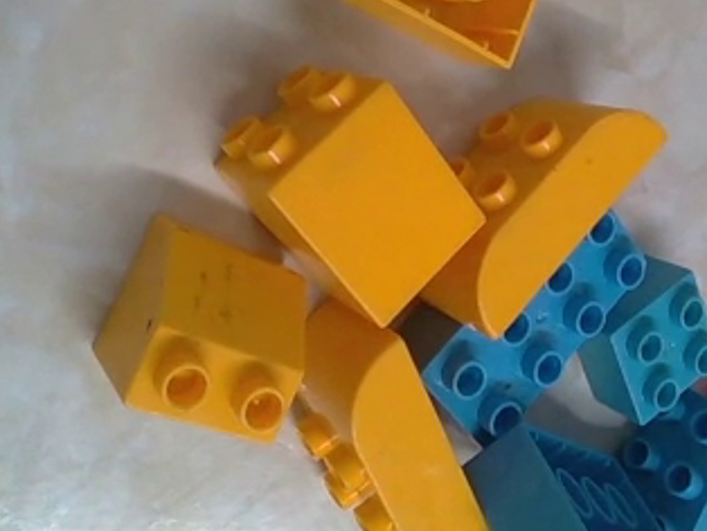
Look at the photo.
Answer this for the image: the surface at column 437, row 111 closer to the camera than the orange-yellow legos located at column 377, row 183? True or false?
False.
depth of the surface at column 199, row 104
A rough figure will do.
0.18 meters.
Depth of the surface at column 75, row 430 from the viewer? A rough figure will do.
0.19 meters.
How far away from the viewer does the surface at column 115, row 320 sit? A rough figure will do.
0.18 meters.
